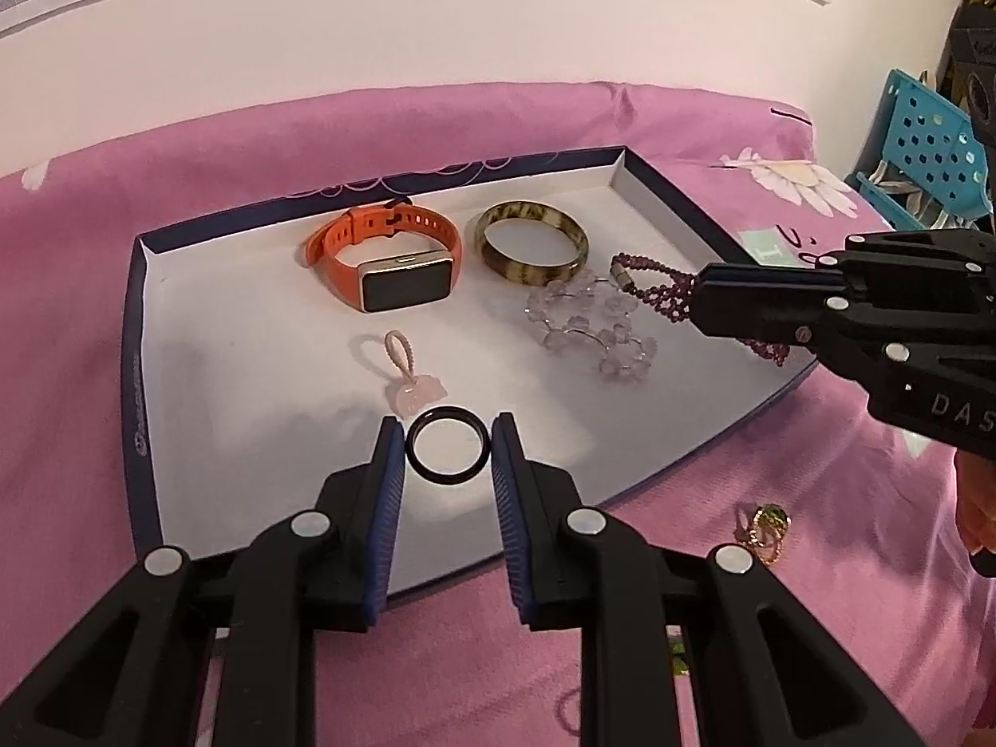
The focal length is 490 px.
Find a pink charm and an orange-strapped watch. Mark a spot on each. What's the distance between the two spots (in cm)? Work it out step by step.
Pink charm: at (411, 393), depth ≈ 19.0 cm
Orange-strapped watch: at (420, 278), depth ≈ 21.6 cm
Offset in the image plane ≈ 4.7 cm
Depth offset = 21.6 - 19.0 = 2.6 cm
Straight-line distance = √(offset in the image plane² + depth offset²) = √(4.7² + 2.6²) = 5.4 cm
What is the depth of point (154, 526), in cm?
12.2
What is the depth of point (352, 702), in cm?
11.2
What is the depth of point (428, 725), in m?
0.109
